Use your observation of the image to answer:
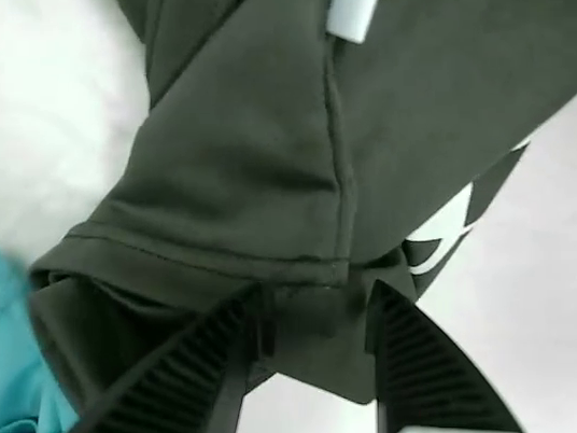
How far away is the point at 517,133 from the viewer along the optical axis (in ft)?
0.506

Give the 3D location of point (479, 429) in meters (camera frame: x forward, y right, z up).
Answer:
(0.078, 0.031, -0.034)

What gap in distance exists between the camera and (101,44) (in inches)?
5.82

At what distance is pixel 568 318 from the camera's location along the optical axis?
7.41 inches

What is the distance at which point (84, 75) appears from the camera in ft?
0.495

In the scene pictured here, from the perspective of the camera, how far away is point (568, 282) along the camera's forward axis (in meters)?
0.181

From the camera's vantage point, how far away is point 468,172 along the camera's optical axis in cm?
15.8

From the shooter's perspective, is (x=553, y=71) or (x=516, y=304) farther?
(x=516, y=304)

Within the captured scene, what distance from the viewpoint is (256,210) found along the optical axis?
0.148 m

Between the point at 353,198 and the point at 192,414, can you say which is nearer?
the point at 192,414

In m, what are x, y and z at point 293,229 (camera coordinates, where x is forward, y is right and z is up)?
(0.147, 0.001, -0.004)

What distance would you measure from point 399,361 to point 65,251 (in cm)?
10.8

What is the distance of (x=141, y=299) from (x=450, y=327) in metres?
0.118

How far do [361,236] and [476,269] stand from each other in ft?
0.181

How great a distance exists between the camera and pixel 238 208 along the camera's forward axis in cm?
14.8

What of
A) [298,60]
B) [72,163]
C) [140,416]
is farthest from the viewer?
[72,163]

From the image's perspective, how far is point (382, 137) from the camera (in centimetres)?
14.6

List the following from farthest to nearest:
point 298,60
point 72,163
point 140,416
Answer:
point 72,163 > point 298,60 > point 140,416

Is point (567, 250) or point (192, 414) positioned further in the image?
point (567, 250)

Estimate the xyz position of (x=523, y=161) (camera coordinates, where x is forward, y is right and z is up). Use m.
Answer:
(0.160, 0.078, 0.018)

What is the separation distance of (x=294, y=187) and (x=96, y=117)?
0.223ft

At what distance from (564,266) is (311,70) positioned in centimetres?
12.1

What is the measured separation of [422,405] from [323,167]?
7.5 cm
